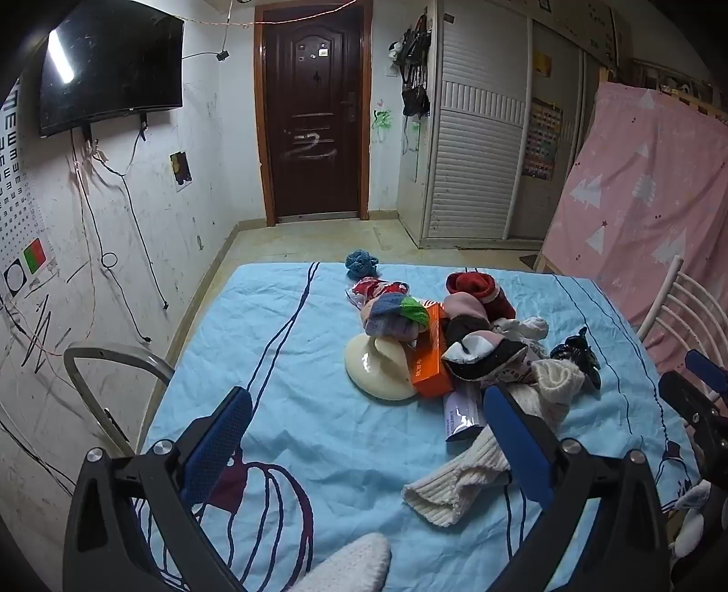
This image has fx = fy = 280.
**Tell me how far into the scene the surface at (x=239, y=287) sits, measured from the camera. In cm, please. Answer in JSON.**
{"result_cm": 32.4}

**Tell me how far into the scene the surface at (x=276, y=230) sits, measured from the camera. In cm, please. Answer in JSON.**
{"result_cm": 225.2}

**Tell me how far into the scene the surface at (x=318, y=255) sits, measured from the camera. In cm, please. Answer in JSON.**
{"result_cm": 191.7}

**Tell me how far into the scene the surface at (x=328, y=335) sits, measured from the camera. In cm, please. Answer in JSON.**
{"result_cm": 27.2}

**Tell me how far into the scene the surface at (x=214, y=515) sits, measured from the camera. In cm, please. Answer in JSON.**
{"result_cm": 12.9}

**Tell me how far into the scene the surface at (x=364, y=354) sits, measured from the camera. In cm, please. Answer in JSON.**
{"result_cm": 23.7}

